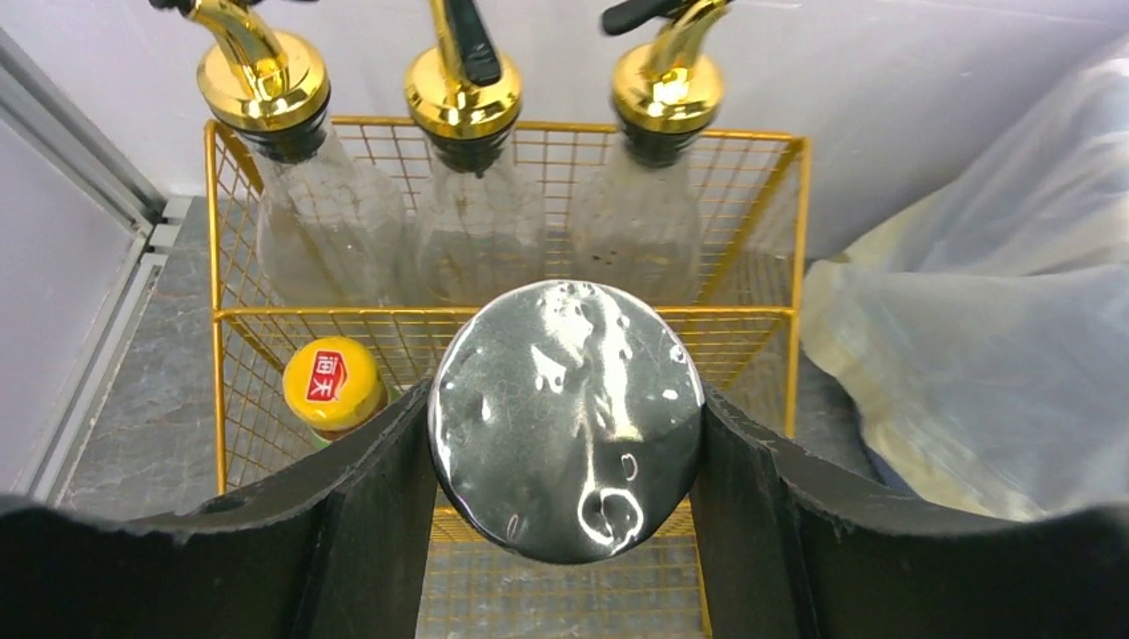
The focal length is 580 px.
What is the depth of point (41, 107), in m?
0.399
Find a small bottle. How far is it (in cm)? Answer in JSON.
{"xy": [633, 209], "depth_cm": 21.6}
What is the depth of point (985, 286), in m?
0.240
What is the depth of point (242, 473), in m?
0.391
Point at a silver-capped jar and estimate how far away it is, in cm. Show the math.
Location: (566, 406)
Edges: (549, 562), (580, 283)
Span in pixels = √((580 - 549)² + (562 - 283)²) = 281 px
Actual span ≈ 6.0 cm
Distance from the camera = focal length × actual span / span in pixels = 580 × 6.0 / 281 = 12.4 cm
